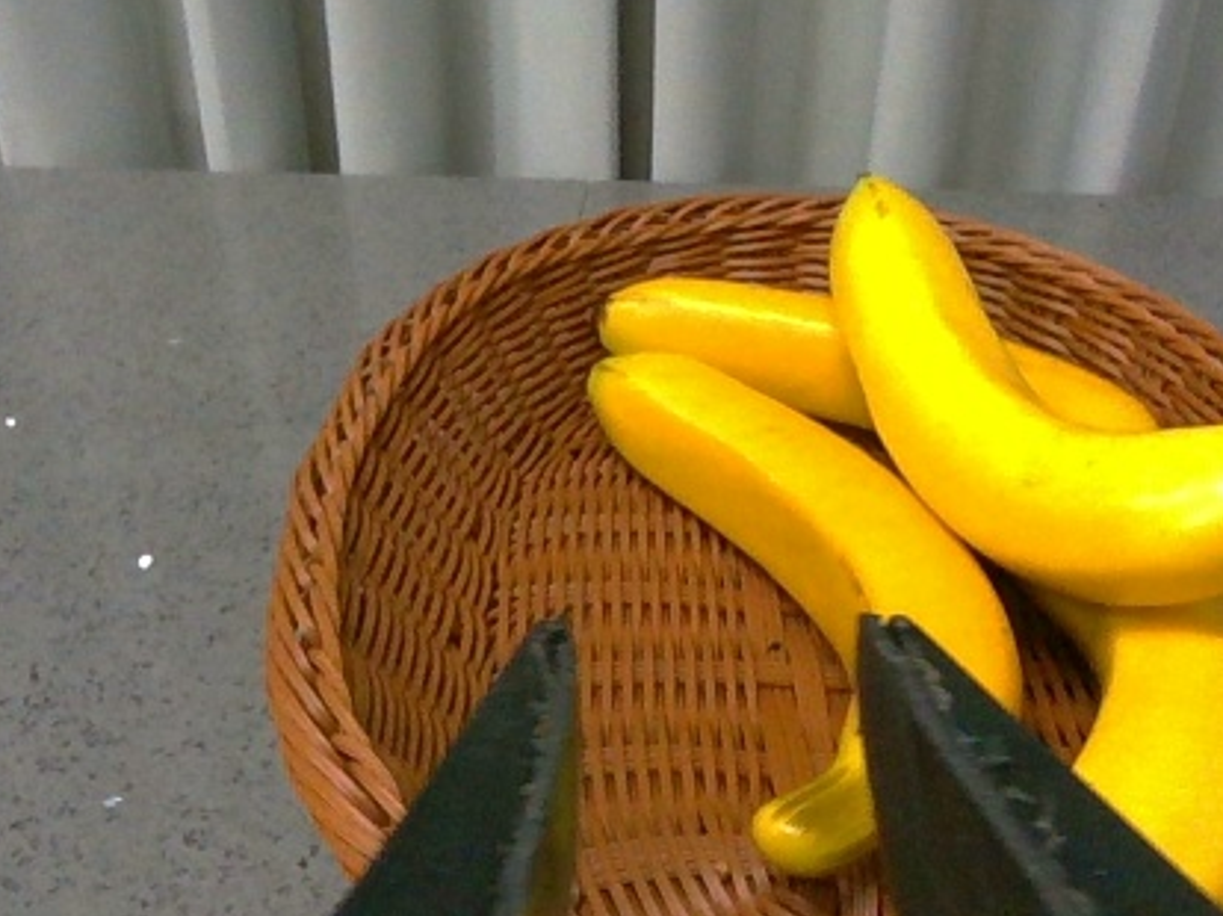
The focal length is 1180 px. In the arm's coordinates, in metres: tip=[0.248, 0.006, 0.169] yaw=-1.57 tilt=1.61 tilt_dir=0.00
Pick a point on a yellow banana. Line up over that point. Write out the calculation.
Yellow banana: pixel (1165, 515)
Spot straight below the gripper: below the image
Error right in the image: about 0.111 m
Error up in the image: about 0.123 m
Image right, in the arm's axes = (cos(yaw), sin(yaw)) = (cos(-1.57), sin(-1.57)) = (0.001, -1.000)
Image up, in the arm's axes = (-sin(yaw), cos(yaw)) = (1.000, 0.001)
Move = error right * image right + error up * image up = 0.111 * (0.001, -1.000) + 0.123 * (1.000, 0.001) = (0.123, -0.111) m
Goal = tip + move = (0.248, 0.006) + (0.123, -0.111) = (0.371, -0.105) m
Length of the move = sqrt(0.123^2 + (-0.111)^2) = 0.166 m
Lined up before moving (within 0.02 m)? 0.166 >= 0.02, so no
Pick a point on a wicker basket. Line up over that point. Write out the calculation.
Wicker basket: pixel (465, 506)
Spot straight below the gripper: below the image
Error right in the image: about -0.043 m
Error up in the image: about 0.203 m
Image right, in the arm's axes = (cos(yaw), sin(yaw)) = (cos(-1.57), sin(-1.57)) = (0.001, -1.000)
Image up, in the arm's axes = (-sin(yaw), cos(yaw)) = (1.000, 0.001)
Move = error right * image right + error up * image up = -0.043 * (0.001, -1.000) + 0.203 * (1.000, 0.001) = (0.203, 0.043) m
Goal = tip + move = (0.248, 0.006) + (0.203, 0.043) = (0.451, 0.049) m
Length of the move = sqrt(0.203^2 + 0.043^2) = 0.208 m
Lined up before moving (within 0.02 m)? 0.208 >= 0.02, so no
